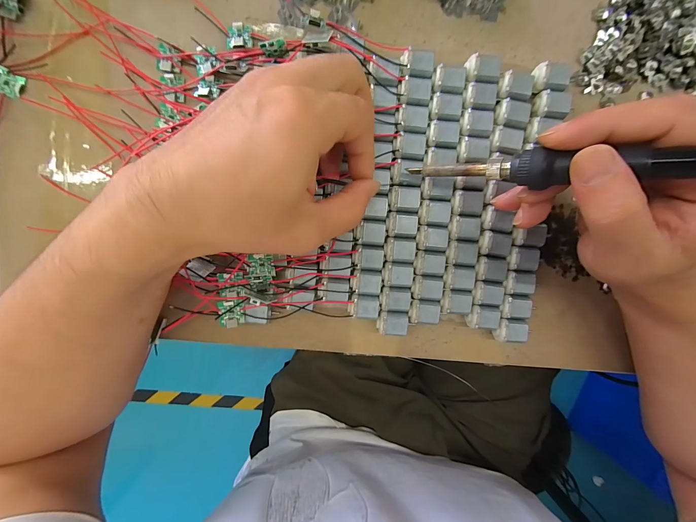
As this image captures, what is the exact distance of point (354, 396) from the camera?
0.353m

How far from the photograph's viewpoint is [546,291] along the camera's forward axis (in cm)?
24.7

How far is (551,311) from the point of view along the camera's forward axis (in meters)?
0.248

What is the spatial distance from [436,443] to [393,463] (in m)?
0.064

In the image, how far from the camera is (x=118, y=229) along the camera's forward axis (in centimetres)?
13.2

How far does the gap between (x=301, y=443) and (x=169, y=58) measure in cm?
38.6

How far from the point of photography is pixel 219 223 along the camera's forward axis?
13.5 cm

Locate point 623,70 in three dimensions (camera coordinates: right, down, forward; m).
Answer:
(0.213, -0.147, 0.226)

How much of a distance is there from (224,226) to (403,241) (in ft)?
0.440

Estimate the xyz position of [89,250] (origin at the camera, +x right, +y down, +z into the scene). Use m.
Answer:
(-0.117, -0.005, 0.132)

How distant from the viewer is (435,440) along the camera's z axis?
0.332m

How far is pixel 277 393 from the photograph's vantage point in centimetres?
39.9

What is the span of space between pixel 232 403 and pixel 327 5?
1.142 metres

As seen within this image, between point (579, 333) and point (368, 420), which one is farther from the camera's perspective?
point (368, 420)

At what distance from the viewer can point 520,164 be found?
0.157 metres

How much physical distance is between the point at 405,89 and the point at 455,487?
34.5cm

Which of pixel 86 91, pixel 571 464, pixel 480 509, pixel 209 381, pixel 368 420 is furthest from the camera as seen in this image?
pixel 571 464

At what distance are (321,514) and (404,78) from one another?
0.347 metres

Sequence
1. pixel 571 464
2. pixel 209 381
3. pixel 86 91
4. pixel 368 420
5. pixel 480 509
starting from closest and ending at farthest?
pixel 86 91 → pixel 480 509 → pixel 368 420 → pixel 209 381 → pixel 571 464

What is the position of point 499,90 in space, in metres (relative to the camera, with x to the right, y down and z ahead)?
(0.113, -0.127, 0.217)

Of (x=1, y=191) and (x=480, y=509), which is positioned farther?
(x=480, y=509)

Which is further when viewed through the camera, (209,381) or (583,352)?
(209,381)

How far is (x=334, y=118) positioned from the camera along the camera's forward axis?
13.3 centimetres
